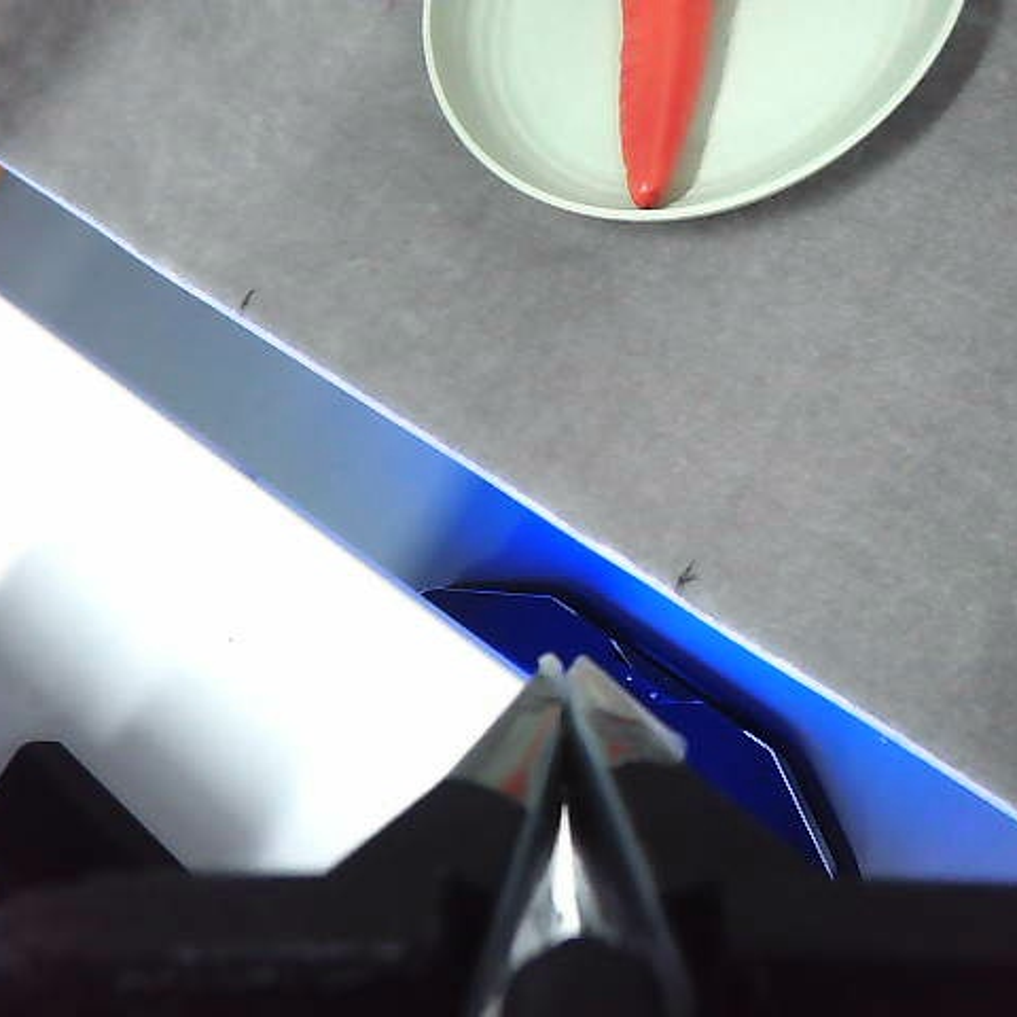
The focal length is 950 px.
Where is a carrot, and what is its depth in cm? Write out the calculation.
Position in the image: (666, 32)
Opposite edges: (621, 102), (695, 105)
Apparent size = √((695 − 621)² + (105 − 102)²) = 74 px
Actual size ≈ 2.6 cm
Distance = focal length × actual size / apparent size = 950 × 2.6 / 74 = 33.4 cm
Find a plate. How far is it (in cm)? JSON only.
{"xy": [808, 75], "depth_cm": 34.1}
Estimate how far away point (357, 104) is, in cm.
40.0
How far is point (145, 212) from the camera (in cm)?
42.0
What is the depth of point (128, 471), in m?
0.40
